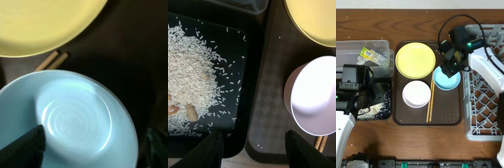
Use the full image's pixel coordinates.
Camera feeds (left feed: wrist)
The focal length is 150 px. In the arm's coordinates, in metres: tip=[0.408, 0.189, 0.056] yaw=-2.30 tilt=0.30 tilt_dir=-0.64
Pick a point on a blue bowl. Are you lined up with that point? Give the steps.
Blue bowl: at (72, 112)
Where the gripper would land: (95, 112)
Error right in the picture ~ -0.023 m
Error up in the picture ~ -0.001 m
Picture right, in the arm's axes = (cos(yaw), sin(yaw)) = (cos(-2.30), sin(-2.30)) = (-0.666, -0.746)
Picture up, in the arm's axes = (-sin(yaw), cos(yaw)) = (0.746, -0.666)
Move = error right * picture right + error up * picture up = -0.023 * (-0.666, -0.746) + (-0.001) * (0.746, -0.666) = (0.015, 0.018) m
Target = tip + move = (0.408, 0.189) + (0.015, 0.018) = (0.423, 0.207) m
Distance to move = sqrt(0.015**2 + 0.018**2) = 0.023 m
Lined up (within 0.02 m)? 0.023 >= 0.02, so no
